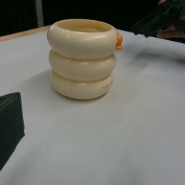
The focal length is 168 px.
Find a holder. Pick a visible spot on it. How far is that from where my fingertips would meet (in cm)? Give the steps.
Where the fingertips would meet: at (103, 103), depth ≈ 11.4 cm
Holder: at (82, 58), depth ≈ 21.4 cm
Forward = object depth − fingertip depth = 21.4 − 11.4 = 10.0 cm
Right of the fingertips ≈ -1.9 cm
Down from the fingertips ≈ -5.1 cm
Straight-line distance = √(forward² + right² + down²) = √(10.0² + (-1.9)² + (-5.1)²) = 11.4 cm
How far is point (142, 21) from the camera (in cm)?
40.7
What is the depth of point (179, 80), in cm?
33.3
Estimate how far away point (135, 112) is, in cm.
24.4
